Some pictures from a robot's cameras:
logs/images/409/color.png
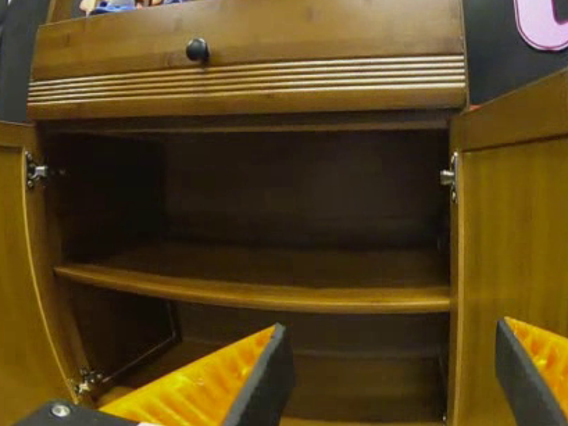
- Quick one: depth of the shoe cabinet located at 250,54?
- 43.9 cm
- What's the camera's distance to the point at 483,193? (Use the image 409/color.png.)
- 33.3 cm
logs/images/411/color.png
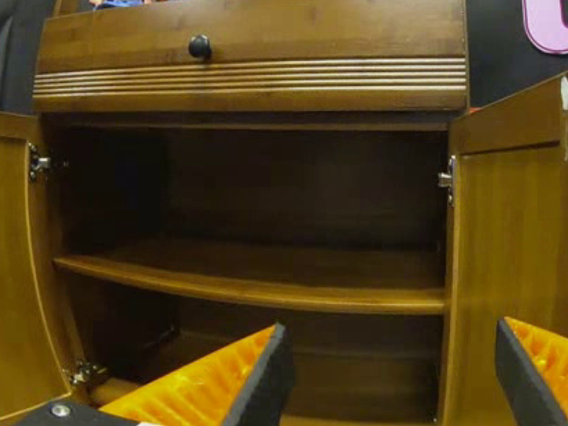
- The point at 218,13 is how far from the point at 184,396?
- 45.6 cm
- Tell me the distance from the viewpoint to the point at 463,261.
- 39.9 cm
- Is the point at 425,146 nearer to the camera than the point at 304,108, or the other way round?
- The point at 304,108
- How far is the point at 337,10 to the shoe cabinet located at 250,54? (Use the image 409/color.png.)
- 10.8 cm
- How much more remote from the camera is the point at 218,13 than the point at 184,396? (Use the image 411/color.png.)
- 33.4 cm
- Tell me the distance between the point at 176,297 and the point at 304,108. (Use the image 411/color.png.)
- 70.8 cm
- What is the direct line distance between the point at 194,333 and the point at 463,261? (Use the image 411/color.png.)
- 75.2 cm
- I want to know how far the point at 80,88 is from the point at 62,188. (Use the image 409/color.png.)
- 19.1 cm
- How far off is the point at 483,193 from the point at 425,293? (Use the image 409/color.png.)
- 20.9 cm
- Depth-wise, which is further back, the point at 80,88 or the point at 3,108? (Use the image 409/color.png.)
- The point at 3,108
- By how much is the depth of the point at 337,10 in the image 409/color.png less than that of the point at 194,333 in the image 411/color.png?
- 57.5 cm
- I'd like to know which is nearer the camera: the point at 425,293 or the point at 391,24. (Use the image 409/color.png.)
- The point at 391,24
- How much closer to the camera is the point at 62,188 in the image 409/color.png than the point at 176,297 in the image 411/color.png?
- 37.7 cm
